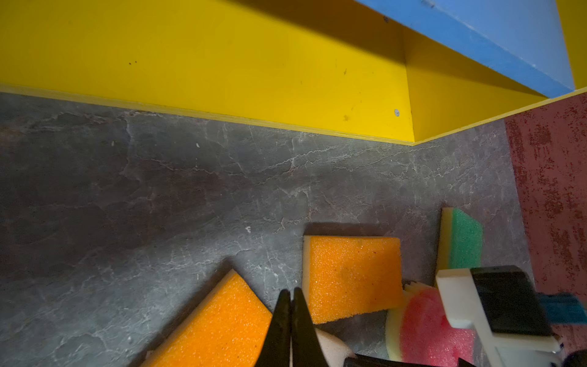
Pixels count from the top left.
Q1. How far apart, point to point, are the spot at (462, 308) and the spot at (223, 257) (mm)?
A1. 170

Q2. What's the camera depth reading for the spot at (215, 209) (mm)?
A2. 175

Q3. How far away from the viewer does the spot at (534, 120) sit (mm)?
A3. 449

Q4. What's the range from the camera to the spot at (189, 227) (mm)?
A4. 165

Q5. Which is the more distant of the spot at (453, 200) and the spot at (247, 243)?
A5. spot at (453, 200)

Q6. Assess if the spot at (223, 257) is at a larger distance from the camera than the spot at (462, 308).
A6. yep

Q7. Report the point-to-point distance between the spot at (215, 209) and the spot at (189, 227). Give it in mm.
A7. 23

Q8. Tell me the distance between the spot at (453, 200) and the spot at (247, 243). Give it in mm.
A8. 330

